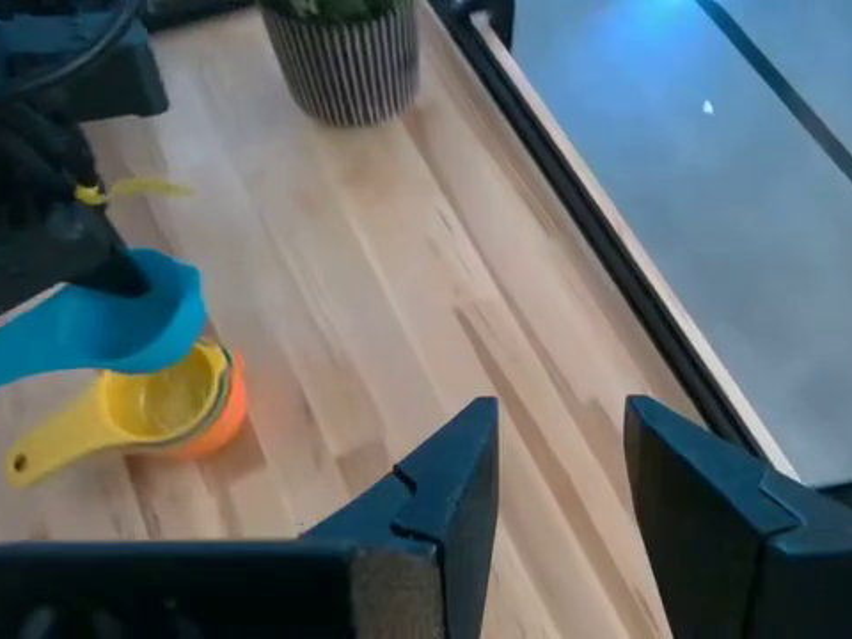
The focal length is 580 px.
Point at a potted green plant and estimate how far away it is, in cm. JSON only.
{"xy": [347, 41], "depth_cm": 45.7}
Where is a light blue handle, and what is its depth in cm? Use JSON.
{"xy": [89, 329], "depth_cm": 30.4}
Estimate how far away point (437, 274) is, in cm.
50.1
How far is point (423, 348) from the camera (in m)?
0.474
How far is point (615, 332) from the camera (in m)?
0.498
